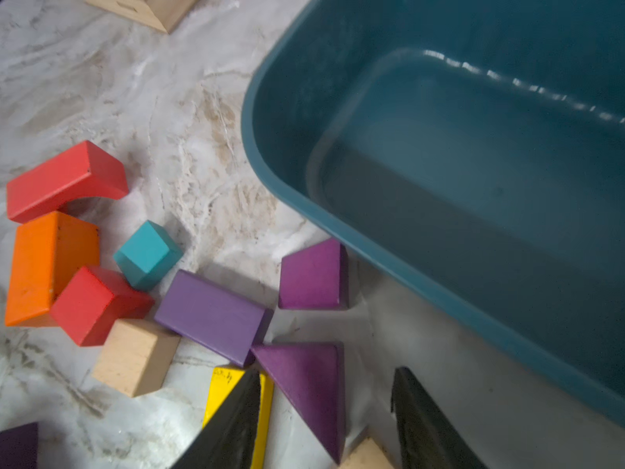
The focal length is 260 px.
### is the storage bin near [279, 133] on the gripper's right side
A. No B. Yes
A. No

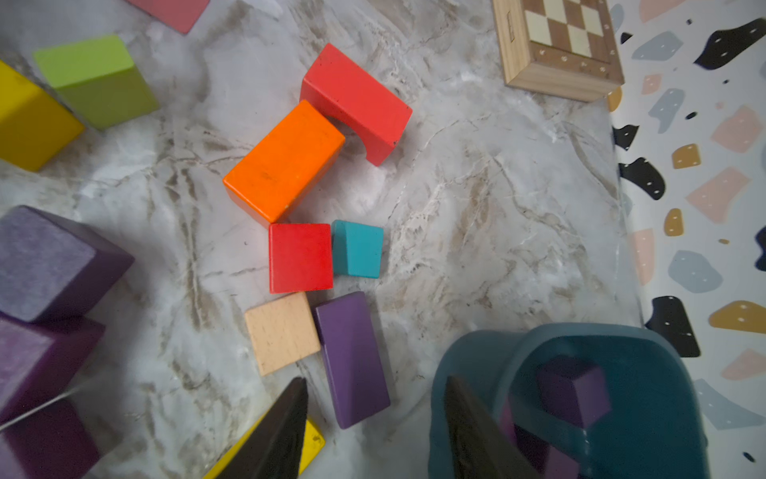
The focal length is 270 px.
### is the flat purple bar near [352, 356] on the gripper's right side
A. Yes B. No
B. No

